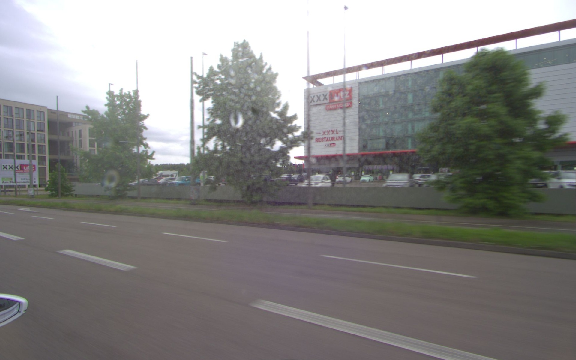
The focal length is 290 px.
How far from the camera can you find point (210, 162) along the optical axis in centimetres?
1773

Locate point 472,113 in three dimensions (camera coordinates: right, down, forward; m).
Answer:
(6.93, -2.61, 11.09)

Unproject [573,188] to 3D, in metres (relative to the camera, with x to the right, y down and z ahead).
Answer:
(15.03, 0.16, 15.54)

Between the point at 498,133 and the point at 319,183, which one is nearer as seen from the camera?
the point at 498,133

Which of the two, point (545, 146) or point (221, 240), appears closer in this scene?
point (221, 240)

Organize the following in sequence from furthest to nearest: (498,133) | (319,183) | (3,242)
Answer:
(319,183), (498,133), (3,242)

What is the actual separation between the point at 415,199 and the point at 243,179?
1171 cm

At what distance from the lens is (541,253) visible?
670 centimetres

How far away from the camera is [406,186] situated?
802 inches

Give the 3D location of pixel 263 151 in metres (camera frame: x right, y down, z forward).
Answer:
(-1.73, -2.21, 20.19)

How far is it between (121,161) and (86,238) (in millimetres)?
20080

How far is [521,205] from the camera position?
35.5 feet

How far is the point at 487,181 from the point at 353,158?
64.6m

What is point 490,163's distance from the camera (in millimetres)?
11325

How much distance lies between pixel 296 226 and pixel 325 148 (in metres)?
70.7

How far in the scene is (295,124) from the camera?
65.4 feet

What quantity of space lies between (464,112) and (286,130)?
1052 cm

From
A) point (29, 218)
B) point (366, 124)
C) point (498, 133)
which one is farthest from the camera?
point (366, 124)

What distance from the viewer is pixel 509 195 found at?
11.1m

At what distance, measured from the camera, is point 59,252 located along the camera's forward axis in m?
6.87

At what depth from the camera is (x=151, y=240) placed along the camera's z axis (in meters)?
8.47

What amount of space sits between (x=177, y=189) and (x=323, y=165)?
53351 millimetres
